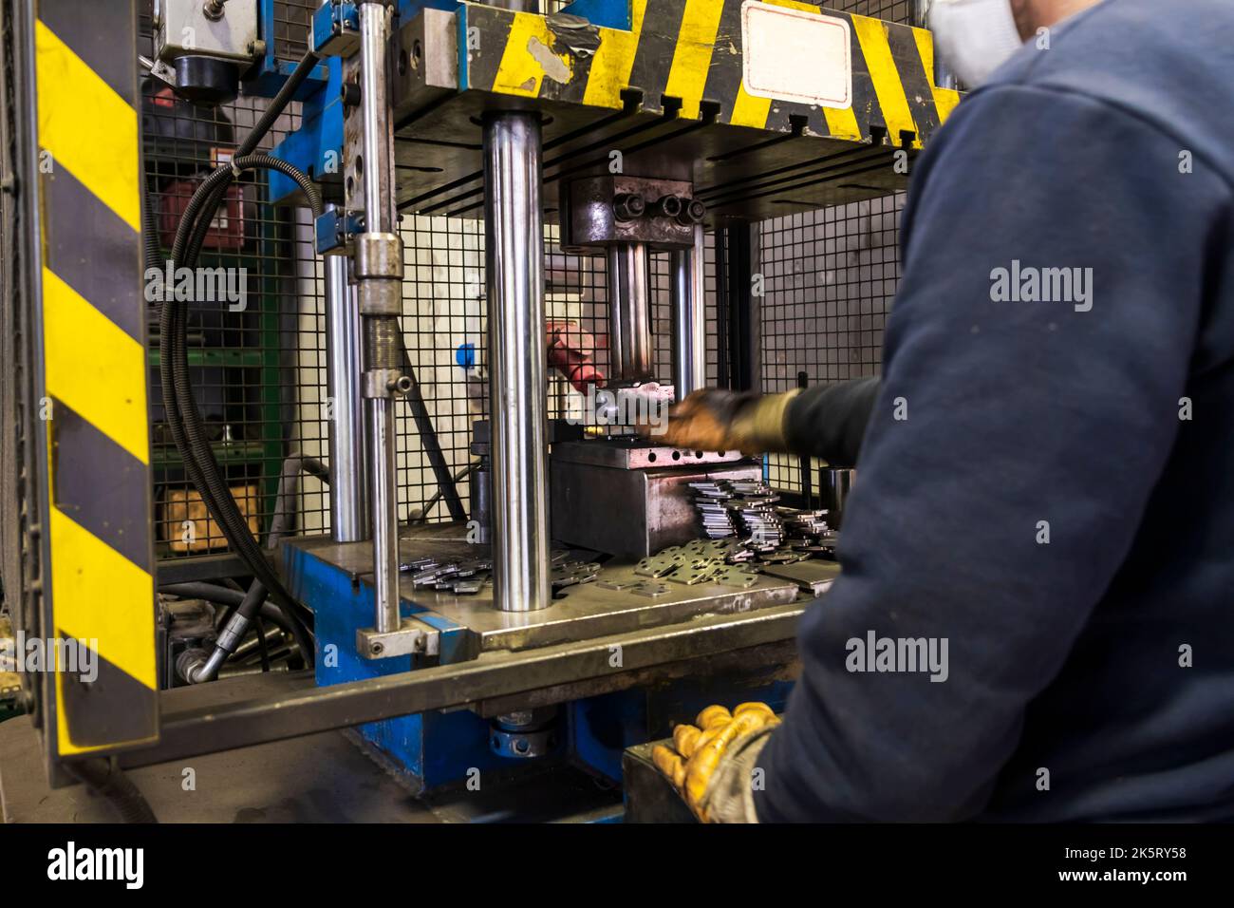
> i need the depth for the spot at (853,698)
Give it in meters.
1.31 m
> Find which of the yellow work glove seen at (726,422) and the pile of metal parts seen at (740,537) lies farther from the camera.
the pile of metal parts
> Compare the depth of the spot at (121,552) and the spot at (551,637); which is closer to the camera?
the spot at (121,552)
> Estimate the distance that separates the pile of metal parts seen at (740,537) and the yellow work glove seen at (726,422). Give it in meters.
0.39 m
